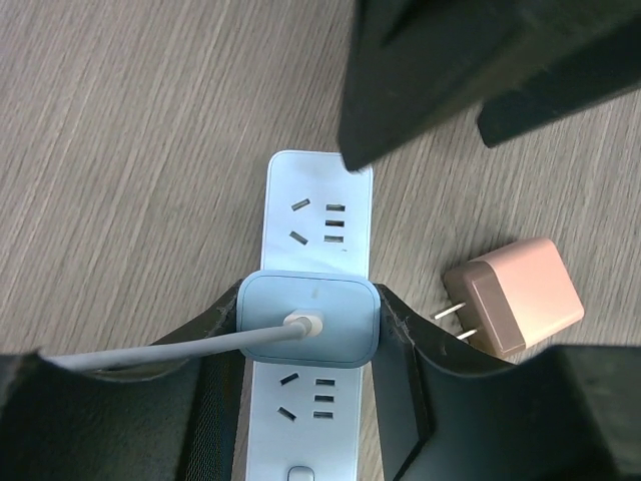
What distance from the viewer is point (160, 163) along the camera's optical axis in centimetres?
18.8

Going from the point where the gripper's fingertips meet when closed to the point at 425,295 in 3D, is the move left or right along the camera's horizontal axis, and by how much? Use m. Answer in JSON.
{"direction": "right", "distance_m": 0.053}

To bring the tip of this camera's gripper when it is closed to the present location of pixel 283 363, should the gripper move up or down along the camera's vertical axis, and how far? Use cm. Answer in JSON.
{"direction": "down", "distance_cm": 1.7}

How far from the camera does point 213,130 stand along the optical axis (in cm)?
19.1

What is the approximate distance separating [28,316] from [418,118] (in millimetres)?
191

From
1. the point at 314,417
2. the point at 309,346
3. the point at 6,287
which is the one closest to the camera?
the point at 309,346

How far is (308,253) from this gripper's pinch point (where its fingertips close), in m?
0.016

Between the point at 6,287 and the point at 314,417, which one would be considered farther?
the point at 6,287

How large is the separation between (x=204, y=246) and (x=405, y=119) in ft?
0.406

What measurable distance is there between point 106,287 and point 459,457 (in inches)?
6.74

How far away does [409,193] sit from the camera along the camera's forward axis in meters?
0.193

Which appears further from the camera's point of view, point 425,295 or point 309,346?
point 425,295

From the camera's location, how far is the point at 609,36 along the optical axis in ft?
0.387

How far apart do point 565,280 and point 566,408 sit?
152 mm

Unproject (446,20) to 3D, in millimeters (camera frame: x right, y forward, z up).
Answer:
(24, 75, 43)

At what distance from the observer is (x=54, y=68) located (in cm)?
18.9

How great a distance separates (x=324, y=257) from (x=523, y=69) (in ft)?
0.333

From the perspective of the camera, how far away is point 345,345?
0.116 metres

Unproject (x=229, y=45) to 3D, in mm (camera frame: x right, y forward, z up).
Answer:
(-46, 195, 98)

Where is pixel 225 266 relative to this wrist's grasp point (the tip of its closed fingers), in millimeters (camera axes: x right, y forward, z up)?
(-42, 37, 7)

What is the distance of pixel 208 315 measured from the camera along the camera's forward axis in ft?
0.359

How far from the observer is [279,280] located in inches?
4.65

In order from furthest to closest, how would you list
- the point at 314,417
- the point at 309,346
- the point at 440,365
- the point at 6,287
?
the point at 6,287 → the point at 314,417 → the point at 309,346 → the point at 440,365

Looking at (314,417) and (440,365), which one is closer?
(440,365)

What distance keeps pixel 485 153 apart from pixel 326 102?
84mm

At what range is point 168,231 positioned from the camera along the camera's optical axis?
186 millimetres

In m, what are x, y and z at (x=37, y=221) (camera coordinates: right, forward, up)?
(-0.134, 0.183, 0.010)
